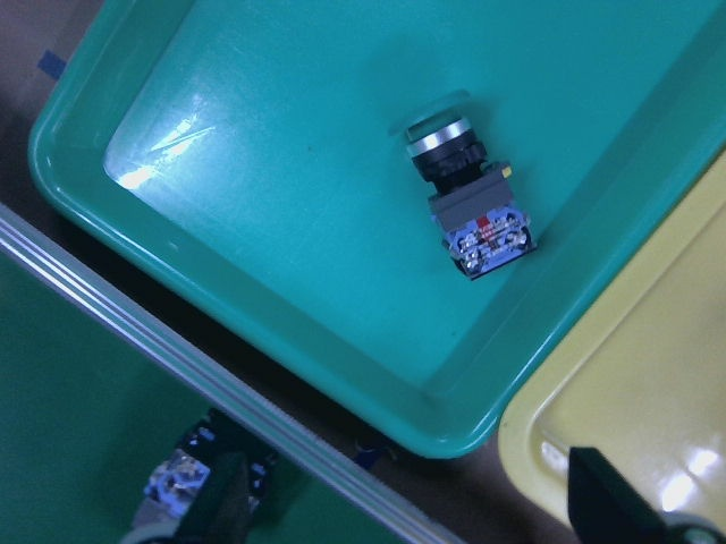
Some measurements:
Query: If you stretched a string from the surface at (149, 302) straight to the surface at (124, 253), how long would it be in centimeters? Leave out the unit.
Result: 3.6
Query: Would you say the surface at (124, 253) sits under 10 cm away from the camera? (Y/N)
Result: N
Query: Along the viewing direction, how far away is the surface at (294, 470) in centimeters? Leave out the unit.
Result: 21.3
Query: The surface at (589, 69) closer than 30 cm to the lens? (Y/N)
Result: Y
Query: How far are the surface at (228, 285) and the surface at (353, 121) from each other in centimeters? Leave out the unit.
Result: 9.8
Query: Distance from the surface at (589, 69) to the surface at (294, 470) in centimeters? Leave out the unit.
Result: 21.8
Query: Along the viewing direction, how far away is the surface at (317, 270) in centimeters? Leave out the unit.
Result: 26.3
